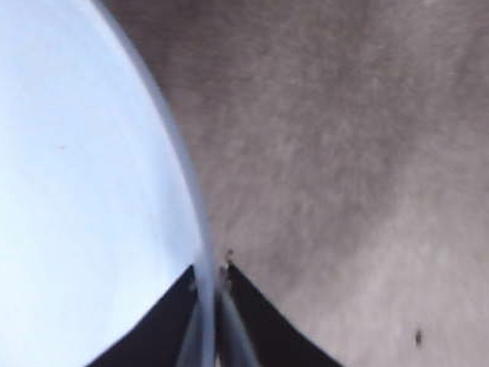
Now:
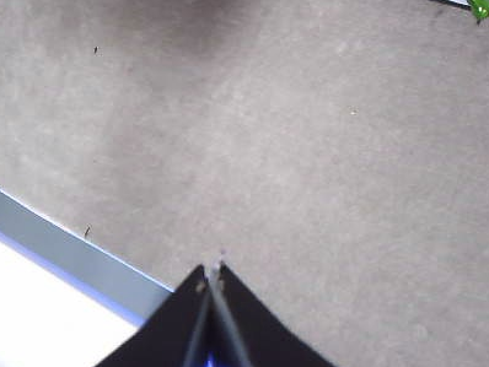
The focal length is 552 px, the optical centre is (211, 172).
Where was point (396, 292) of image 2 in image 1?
out of view
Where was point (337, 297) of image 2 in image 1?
out of view
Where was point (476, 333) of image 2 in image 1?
out of view
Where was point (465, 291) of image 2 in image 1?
out of view
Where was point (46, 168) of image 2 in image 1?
out of view
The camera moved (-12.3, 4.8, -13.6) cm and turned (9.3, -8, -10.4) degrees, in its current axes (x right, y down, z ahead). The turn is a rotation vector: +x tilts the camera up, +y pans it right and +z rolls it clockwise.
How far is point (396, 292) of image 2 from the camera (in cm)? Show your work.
Same point in image 1: out of view, so can't triangulate
Depth by eye ≈ 35.7 cm
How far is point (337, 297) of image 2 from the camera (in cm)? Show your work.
Same point in image 1: out of view, so can't triangulate
Depth by eye ≈ 37.2 cm
